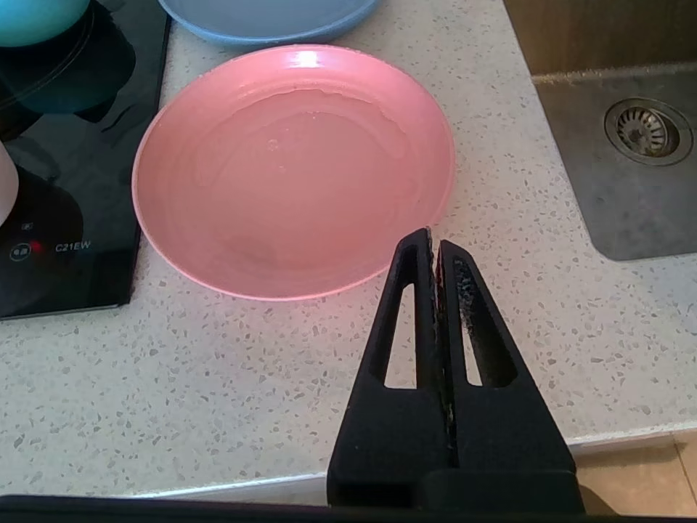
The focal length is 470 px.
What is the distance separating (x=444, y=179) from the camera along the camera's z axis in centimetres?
29.0

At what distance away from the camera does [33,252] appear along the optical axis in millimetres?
317

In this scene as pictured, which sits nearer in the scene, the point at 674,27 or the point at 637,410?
the point at 637,410

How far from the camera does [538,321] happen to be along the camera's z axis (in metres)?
0.27

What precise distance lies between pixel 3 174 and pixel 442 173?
0.28 metres

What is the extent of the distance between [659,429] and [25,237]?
40.2 centimetres

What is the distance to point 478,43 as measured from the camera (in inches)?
15.19

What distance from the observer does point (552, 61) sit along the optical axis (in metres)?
0.63

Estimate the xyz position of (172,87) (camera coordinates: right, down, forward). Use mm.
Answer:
(-139, -138, 387)

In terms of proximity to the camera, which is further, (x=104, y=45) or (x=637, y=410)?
(x=104, y=45)

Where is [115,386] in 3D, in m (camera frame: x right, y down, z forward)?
(-0.132, 0.071, 0.277)

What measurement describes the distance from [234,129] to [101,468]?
9.24 inches

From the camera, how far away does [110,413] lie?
27.0 centimetres

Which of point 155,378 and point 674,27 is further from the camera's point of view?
point 674,27

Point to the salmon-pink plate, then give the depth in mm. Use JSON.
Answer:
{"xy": [292, 189], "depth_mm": 331}

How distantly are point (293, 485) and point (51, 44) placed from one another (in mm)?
407

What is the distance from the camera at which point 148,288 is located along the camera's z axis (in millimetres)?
305

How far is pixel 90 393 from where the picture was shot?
0.907 ft
